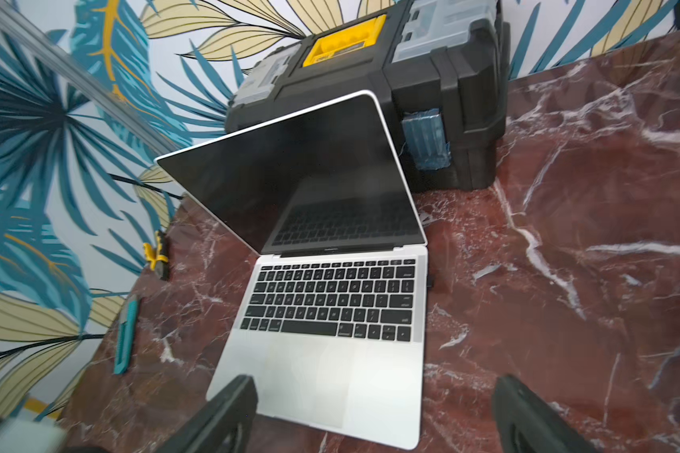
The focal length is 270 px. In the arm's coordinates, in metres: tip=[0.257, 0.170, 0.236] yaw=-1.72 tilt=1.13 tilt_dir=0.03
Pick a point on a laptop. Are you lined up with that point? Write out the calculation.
Laptop: at (301, 182)
Where the gripper would land, going straight down: (455, 427)
Gap right in the image ≈ -0.121 m
Gap up in the image ≈ 0.218 m
Image right, in the arm's axes = (cos(yaw), sin(yaw)) = (cos(-1.72), sin(-1.72)) = (-0.149, -0.989)
Image up, in the arm's axes = (-sin(yaw), cos(yaw)) = (0.989, -0.149)
Move = gap right × image right + gap up × image up = -0.121 × (-0.149, -0.989) + 0.218 × (0.989, -0.149) = (0.234, 0.087) m
Goal = tip + move = (0.257, 0.170) + (0.234, 0.087) = (0.491, 0.257) m
Length of the move = √(0.234² + 0.087²) = 0.250 m
Lined up (within 0.02 m)? 0.250 ≥ 0.02, so no
